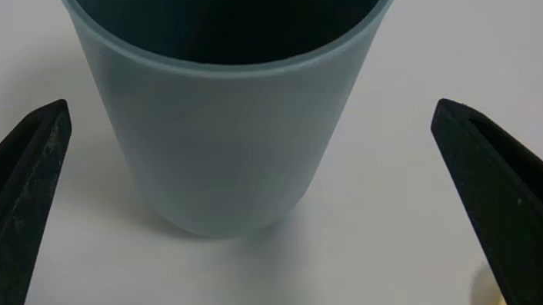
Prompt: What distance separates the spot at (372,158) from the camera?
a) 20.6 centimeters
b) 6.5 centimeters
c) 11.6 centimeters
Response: a

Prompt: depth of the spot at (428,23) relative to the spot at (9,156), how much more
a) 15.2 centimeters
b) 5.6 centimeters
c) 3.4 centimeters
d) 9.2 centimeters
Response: a

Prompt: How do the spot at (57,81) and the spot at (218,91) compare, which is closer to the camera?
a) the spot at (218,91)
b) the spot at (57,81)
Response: a

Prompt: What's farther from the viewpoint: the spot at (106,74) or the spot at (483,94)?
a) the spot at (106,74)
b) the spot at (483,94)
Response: b

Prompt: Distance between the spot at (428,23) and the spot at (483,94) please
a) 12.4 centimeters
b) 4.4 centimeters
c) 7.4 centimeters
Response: b

